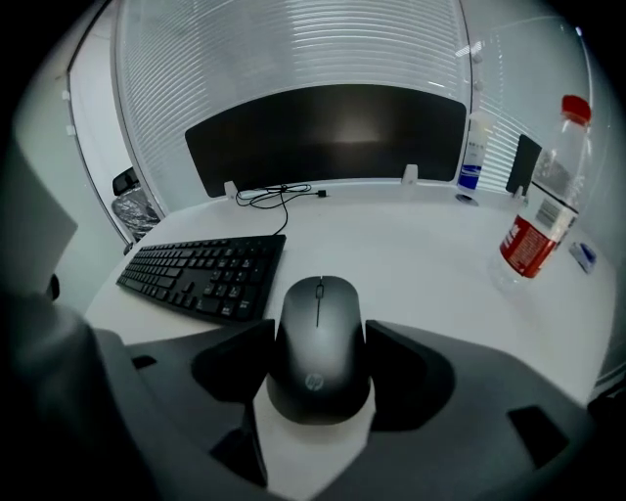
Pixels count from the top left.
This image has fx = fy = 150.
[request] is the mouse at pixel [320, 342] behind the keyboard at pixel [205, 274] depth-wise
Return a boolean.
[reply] False
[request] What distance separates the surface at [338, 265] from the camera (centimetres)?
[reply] ~17.4cm
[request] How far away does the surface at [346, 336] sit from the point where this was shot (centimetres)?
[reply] ~8.5cm
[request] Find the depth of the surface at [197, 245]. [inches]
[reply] ~8.2in
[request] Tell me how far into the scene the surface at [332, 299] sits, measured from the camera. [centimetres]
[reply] ~10.2cm
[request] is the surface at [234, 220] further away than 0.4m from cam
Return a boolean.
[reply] False
